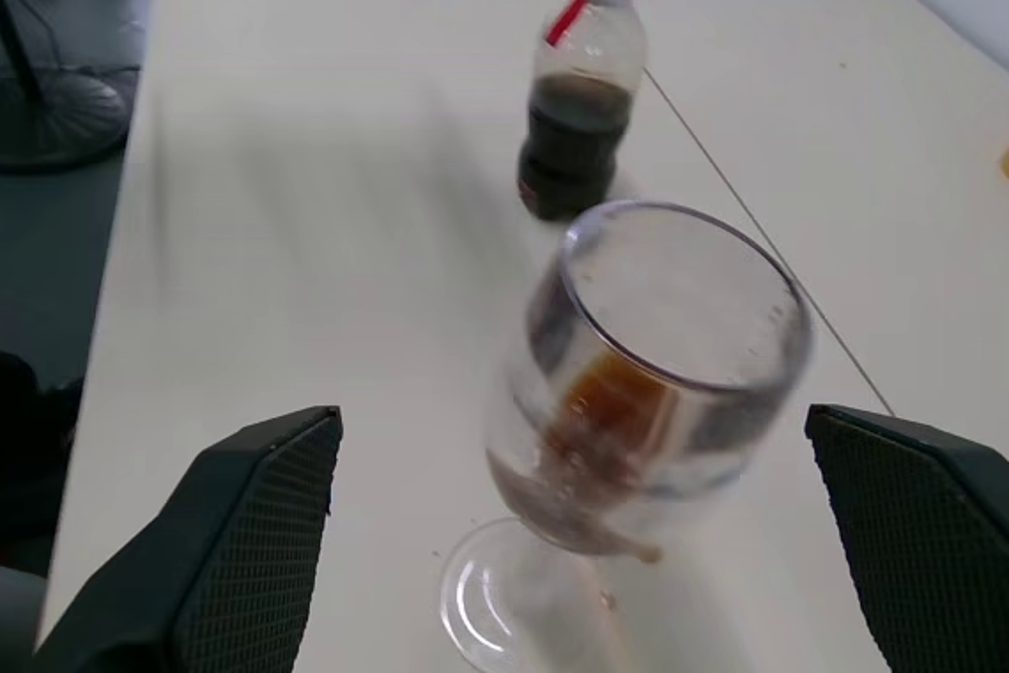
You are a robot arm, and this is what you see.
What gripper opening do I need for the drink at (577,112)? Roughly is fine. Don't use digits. five centimetres
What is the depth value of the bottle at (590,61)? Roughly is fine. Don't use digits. thirty-seven centimetres
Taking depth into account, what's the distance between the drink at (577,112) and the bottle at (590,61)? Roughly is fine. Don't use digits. three centimetres
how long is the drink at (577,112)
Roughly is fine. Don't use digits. eight centimetres
